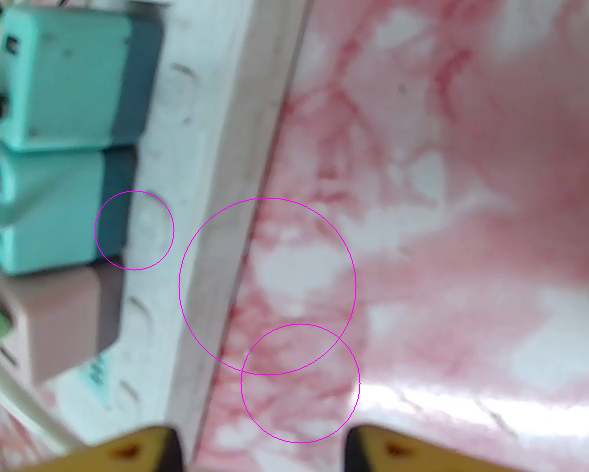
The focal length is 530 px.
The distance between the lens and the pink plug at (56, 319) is 15.6 centimeters.
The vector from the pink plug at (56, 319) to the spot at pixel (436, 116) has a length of 13.2 centimeters.
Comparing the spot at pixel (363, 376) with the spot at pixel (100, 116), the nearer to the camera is the spot at pixel (100, 116).
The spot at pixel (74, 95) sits 13.3 centimeters from the camera.
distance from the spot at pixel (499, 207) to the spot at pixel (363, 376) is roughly 7.1 centimeters
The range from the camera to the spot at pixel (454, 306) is 14.2 centimeters.
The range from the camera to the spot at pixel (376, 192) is 15.1 centimeters.
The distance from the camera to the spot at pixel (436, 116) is 13.5 centimeters.
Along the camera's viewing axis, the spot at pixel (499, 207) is 13.0 centimeters out.
